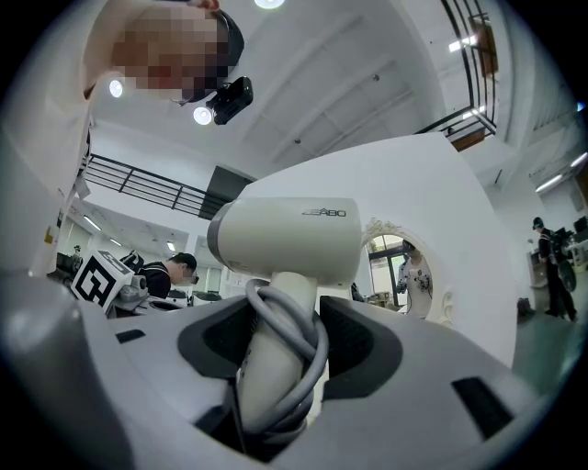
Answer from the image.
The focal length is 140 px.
Measured across, the barrel at 284,239 comes to 5.1 centimeters.
Judging by eye, the barrel at 284,239 is 8.7 centimeters from the camera.
